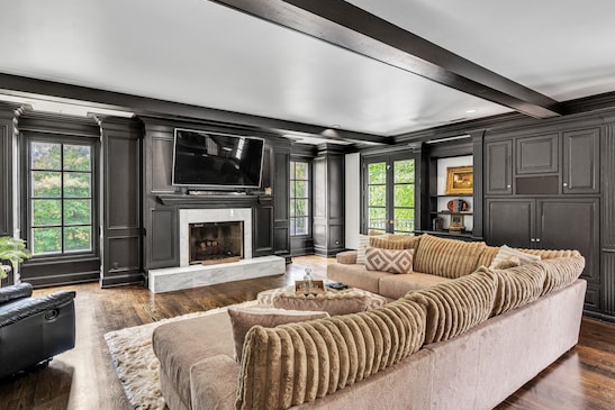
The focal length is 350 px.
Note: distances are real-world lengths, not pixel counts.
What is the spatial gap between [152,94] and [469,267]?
4.26m

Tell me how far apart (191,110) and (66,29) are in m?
2.19

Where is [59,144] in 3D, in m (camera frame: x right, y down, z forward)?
(-3.81, -0.93, 5.28)

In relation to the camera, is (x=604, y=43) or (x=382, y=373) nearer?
(x=382, y=373)

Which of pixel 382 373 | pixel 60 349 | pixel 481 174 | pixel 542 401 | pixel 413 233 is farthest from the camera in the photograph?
pixel 413 233

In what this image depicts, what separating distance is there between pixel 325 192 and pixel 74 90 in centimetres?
525

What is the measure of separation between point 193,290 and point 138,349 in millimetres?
2016

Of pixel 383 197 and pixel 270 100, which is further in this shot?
pixel 383 197

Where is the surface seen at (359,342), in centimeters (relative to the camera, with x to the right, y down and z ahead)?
(20, 53, 136)

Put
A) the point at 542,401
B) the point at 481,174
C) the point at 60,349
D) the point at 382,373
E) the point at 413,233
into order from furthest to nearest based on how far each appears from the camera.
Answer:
1. the point at 413,233
2. the point at 481,174
3. the point at 60,349
4. the point at 542,401
5. the point at 382,373

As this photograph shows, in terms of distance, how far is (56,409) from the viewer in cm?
227

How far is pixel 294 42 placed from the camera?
2674 mm

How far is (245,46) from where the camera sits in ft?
9.03

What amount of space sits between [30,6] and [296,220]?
6242 millimetres

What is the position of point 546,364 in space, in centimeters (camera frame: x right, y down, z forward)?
(189, 126, 279)

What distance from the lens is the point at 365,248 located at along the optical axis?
4746 millimetres

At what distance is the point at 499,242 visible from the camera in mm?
5077

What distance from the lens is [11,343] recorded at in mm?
2482

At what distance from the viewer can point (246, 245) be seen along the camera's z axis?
6136mm

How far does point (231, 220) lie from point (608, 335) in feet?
16.8

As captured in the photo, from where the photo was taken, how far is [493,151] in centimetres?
516

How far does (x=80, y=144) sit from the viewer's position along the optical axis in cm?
541

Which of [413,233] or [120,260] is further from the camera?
[413,233]
